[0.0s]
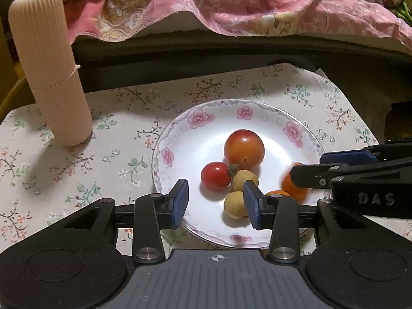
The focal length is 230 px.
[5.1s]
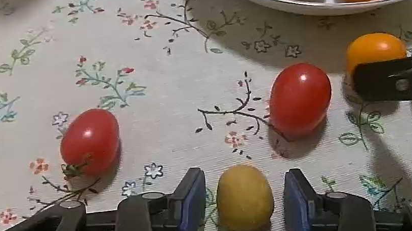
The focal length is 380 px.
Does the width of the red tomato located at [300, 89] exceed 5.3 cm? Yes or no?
no
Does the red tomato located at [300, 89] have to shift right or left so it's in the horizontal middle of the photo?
left
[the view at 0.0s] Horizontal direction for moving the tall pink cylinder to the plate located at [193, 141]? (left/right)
right
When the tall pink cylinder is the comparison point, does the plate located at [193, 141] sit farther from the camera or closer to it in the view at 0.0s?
farther
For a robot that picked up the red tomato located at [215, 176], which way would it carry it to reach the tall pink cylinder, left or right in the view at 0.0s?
left
